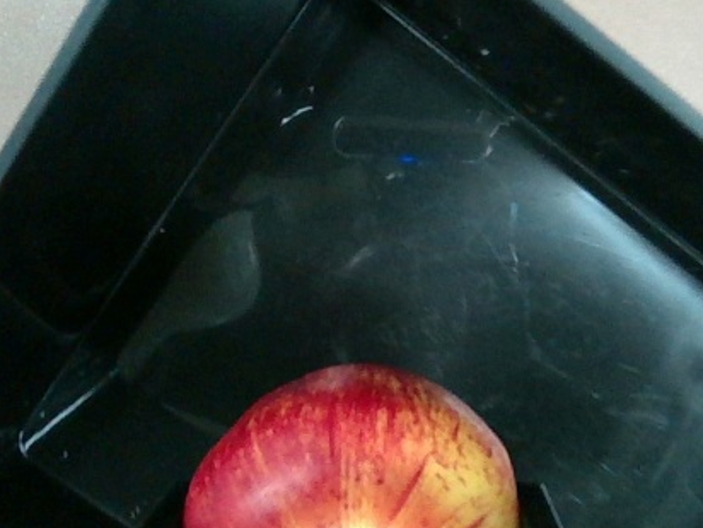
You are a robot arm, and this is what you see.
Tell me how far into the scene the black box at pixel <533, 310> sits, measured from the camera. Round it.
~23 centimetres.
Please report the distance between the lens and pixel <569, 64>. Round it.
~14 centimetres.
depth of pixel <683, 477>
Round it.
~24 centimetres.
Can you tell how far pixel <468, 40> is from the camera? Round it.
~19 centimetres.
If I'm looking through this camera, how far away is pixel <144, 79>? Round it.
~17 centimetres.
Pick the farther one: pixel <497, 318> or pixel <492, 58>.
Pixel <497, 318>.
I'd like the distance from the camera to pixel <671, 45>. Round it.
~21 centimetres.
